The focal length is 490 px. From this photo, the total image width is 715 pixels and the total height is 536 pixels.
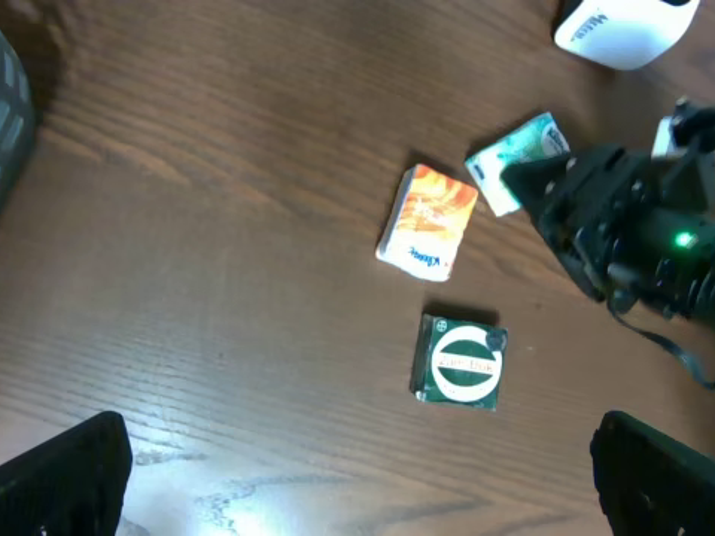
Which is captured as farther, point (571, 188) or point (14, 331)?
point (14, 331)

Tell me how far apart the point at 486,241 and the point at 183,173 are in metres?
0.236

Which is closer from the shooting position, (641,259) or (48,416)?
(641,259)

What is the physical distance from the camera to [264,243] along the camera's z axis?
13.85 inches

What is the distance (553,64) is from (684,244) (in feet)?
0.739

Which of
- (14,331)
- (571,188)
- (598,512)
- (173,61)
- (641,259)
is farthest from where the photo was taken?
(598,512)

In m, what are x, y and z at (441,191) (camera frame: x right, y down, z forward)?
(0.061, -0.056, 0.352)

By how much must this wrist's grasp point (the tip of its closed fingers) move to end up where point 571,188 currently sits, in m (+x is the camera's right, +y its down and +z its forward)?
(0.131, -0.082, 0.198)

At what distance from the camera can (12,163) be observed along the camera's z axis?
308 millimetres

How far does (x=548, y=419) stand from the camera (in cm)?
39.9

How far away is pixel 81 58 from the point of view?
328 millimetres

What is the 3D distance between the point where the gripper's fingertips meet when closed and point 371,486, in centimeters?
29.9

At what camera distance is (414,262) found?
0.348 m

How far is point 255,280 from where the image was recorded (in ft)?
1.147

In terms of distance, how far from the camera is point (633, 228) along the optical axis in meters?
0.279

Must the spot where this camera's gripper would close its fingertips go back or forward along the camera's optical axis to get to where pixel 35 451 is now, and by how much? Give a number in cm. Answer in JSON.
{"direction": "back", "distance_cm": 1.8}

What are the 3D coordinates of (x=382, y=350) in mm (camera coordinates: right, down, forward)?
(19, 63, 369)

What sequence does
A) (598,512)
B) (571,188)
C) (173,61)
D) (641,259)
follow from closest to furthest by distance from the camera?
(641,259) → (571,188) → (173,61) → (598,512)

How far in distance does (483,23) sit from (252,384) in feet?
1.118

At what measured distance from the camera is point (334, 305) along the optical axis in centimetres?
36.2

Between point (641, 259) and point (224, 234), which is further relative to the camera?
point (224, 234)

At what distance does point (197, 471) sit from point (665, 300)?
316mm

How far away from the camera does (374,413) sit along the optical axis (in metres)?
0.366

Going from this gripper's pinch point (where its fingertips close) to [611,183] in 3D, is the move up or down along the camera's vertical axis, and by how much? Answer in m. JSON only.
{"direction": "up", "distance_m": 0.083}

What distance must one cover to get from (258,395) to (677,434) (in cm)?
36.9

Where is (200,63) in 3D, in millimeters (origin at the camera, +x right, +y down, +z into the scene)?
(-113, -147, 346)

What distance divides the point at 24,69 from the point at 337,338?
0.282 metres
